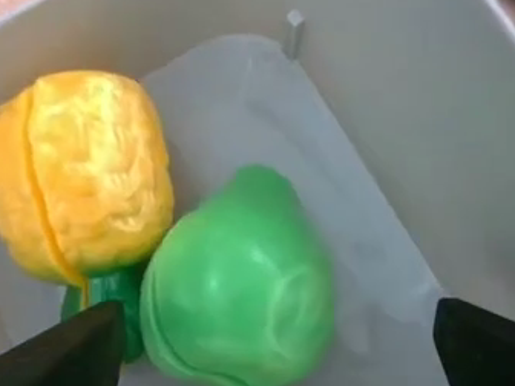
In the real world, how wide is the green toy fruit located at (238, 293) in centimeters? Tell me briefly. The breadth of the green toy fruit located at (238, 293) is about 4.7 centimeters.
